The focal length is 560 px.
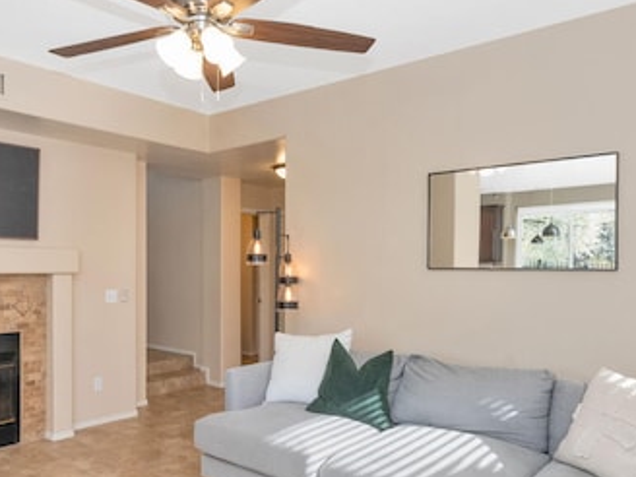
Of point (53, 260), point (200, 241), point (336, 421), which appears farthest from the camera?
point (200, 241)

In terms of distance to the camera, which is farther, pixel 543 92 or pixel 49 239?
pixel 49 239

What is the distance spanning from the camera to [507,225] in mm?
3503

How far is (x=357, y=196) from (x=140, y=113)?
1.82 metres

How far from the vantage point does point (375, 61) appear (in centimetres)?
388

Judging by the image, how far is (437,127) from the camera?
12.3ft

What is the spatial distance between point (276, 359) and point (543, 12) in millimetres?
2499

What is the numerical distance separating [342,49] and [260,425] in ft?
6.47

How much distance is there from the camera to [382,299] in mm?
3931

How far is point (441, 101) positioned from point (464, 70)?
8.4 inches

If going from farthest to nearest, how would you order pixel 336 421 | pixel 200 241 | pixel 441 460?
pixel 200 241
pixel 336 421
pixel 441 460

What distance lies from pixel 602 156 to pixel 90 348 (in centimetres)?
389

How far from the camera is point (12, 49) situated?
11.2 ft

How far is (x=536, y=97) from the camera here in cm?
342

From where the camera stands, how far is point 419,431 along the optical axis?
118 inches

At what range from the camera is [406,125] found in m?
3.88

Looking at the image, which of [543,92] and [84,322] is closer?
[543,92]

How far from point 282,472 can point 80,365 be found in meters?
2.48

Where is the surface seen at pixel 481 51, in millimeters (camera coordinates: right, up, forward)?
(942, 1093, 3610)

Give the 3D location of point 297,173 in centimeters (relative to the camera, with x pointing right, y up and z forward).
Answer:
(-18, 49, 440)

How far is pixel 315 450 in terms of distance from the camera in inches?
108

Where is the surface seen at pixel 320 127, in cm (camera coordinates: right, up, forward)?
(0, 81, 428)

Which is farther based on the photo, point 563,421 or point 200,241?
point 200,241
